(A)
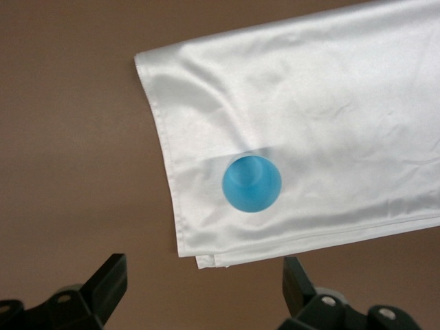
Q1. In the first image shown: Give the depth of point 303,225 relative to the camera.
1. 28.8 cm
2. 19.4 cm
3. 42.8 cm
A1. 3

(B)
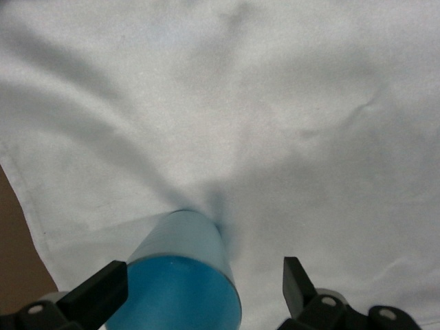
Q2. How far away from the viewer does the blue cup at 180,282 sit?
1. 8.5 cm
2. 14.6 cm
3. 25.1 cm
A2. 2

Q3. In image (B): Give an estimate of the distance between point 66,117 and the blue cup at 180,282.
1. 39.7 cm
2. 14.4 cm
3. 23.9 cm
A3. 2

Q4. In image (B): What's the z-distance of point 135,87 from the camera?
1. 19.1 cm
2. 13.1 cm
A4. 1

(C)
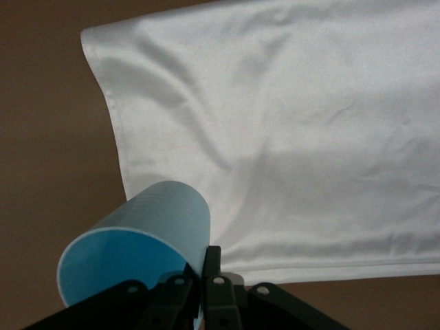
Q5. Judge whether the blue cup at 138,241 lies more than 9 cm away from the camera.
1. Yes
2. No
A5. 1

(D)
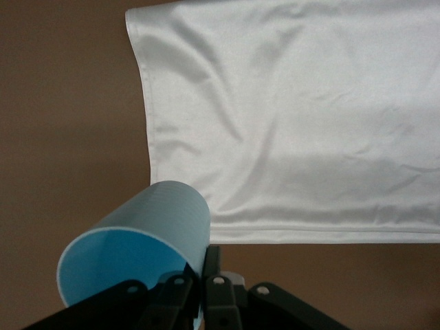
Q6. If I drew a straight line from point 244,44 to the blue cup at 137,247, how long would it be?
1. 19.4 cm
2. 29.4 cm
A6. 2

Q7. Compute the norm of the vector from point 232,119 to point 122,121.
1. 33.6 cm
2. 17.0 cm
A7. 2

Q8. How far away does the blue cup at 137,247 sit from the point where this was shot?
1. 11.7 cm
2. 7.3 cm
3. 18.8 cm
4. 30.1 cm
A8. 3

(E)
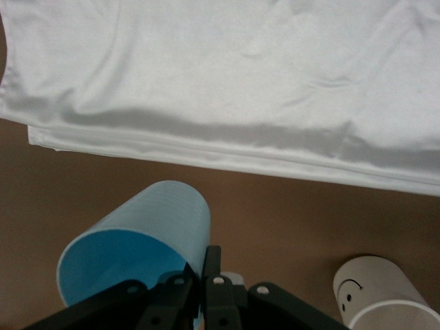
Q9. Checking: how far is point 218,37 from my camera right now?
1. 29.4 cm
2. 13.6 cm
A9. 1

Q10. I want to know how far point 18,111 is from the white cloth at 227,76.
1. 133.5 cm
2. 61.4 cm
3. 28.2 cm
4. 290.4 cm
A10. 3

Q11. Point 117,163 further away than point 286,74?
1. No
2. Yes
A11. 2

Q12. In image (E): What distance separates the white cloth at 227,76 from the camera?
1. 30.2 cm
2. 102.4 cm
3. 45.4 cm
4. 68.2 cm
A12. 1

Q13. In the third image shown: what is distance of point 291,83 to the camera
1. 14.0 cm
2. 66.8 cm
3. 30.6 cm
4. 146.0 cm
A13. 3

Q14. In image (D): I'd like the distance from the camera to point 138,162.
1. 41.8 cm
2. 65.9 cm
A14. 1

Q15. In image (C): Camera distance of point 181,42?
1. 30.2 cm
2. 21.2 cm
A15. 1

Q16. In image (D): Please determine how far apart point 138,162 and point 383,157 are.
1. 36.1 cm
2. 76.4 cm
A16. 1

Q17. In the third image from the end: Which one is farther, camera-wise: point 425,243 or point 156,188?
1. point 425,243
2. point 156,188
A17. 1

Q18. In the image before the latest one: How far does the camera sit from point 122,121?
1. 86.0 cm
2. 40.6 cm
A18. 2

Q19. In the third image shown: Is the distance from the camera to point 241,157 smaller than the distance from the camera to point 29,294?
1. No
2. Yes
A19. 2

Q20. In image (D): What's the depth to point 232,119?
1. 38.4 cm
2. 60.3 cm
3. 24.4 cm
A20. 1

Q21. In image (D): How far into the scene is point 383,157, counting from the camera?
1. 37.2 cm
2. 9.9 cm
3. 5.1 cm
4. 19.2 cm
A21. 1

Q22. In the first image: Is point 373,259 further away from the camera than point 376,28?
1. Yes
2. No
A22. 1

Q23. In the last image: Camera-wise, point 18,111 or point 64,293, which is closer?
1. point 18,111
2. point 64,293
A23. 2

